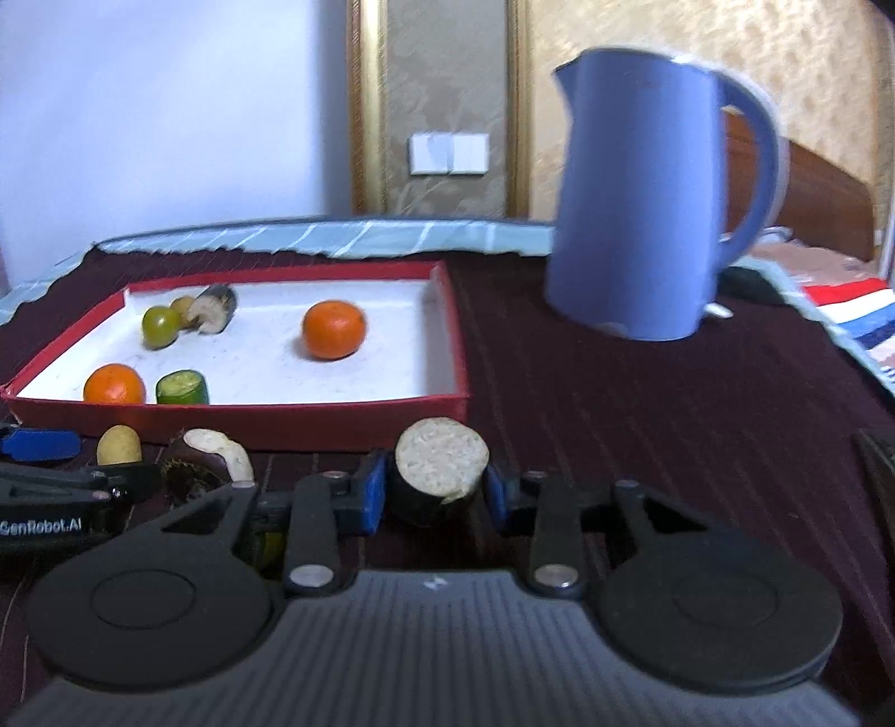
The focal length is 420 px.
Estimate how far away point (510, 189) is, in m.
0.905
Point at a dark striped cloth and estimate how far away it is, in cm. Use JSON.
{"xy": [741, 418], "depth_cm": 20.5}
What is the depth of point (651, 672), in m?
0.034
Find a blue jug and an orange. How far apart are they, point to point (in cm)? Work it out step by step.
Blue jug: at (638, 256), depth ≈ 27.5 cm
Orange: at (334, 326), depth ≈ 25.3 cm
Difference across the image ≈ 21.8 cm
Depth difference = 27.5 - 25.3 = 2.2 cm
Straight-line distance = sqrt(difference across the image^2 + depth difference^2) = sqrt(21.8^2 + 2.2^2) = 21.9 cm
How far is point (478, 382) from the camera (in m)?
0.249
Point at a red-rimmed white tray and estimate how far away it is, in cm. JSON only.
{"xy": [414, 293], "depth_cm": 34.3}
